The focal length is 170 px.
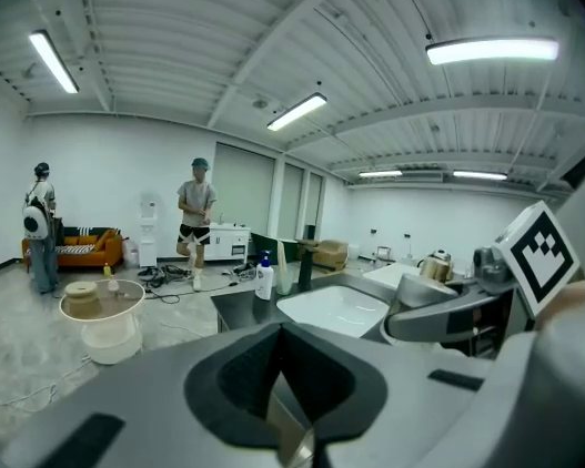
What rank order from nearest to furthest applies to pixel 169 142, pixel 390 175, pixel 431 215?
pixel 169 142, pixel 431 215, pixel 390 175

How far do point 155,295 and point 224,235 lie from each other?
147.4cm

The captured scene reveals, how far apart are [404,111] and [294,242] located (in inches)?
116.14

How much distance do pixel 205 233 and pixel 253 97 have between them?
76.80 inches

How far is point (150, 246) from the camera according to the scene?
2.036 metres

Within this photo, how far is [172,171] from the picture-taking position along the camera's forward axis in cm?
230.1

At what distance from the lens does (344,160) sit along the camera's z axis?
3993 millimetres

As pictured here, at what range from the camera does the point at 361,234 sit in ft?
16.650

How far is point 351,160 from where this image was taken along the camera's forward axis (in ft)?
12.778

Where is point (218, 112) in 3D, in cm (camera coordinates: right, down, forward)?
(-105.2, -181.0, 202.9)

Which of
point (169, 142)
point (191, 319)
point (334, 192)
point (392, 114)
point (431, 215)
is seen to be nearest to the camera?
point (191, 319)

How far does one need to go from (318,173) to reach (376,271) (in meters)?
3.391

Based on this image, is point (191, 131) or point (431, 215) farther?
point (431, 215)

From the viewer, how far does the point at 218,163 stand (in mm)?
2825

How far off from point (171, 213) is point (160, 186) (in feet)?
1.578

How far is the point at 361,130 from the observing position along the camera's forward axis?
2515mm

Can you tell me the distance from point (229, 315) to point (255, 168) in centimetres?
340.2

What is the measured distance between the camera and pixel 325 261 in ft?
10.318

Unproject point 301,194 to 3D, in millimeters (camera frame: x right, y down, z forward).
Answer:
(231, -1004, 4223)

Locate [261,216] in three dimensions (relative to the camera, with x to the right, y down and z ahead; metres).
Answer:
(-0.678, -0.382, 3.619)

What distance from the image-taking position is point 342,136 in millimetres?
2842

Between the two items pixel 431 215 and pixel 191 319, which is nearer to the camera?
pixel 191 319
